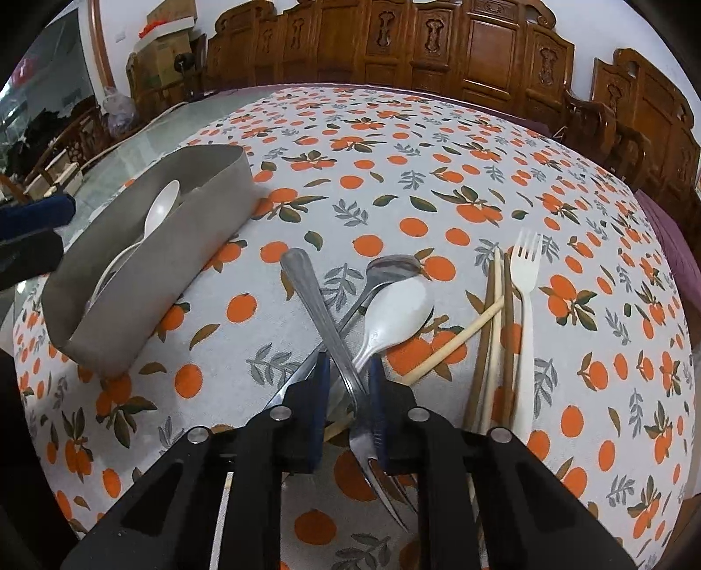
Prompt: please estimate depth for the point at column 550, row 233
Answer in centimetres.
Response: 19 cm.

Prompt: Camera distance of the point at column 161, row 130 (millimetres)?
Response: About 504 mm.

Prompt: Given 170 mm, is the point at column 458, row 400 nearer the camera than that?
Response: yes

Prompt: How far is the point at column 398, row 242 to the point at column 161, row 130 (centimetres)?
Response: It comes to 76 cm.

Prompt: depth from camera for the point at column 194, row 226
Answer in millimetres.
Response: About 159 mm.

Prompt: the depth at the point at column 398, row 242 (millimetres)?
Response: Roughly 188 mm.

